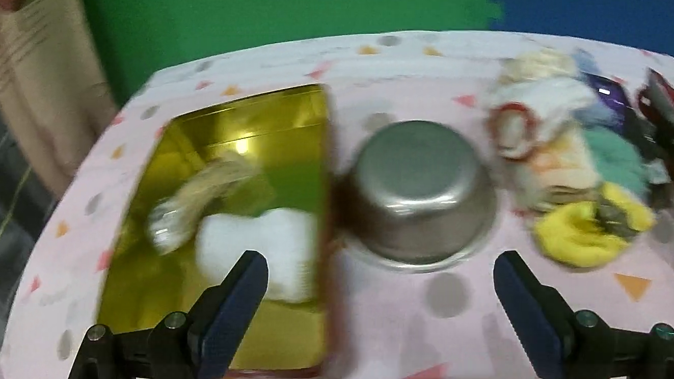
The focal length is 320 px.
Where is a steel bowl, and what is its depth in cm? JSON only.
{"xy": [418, 188], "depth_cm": 19.6}
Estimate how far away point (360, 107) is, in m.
0.324
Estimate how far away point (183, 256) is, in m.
0.215
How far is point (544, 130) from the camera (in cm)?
19.7
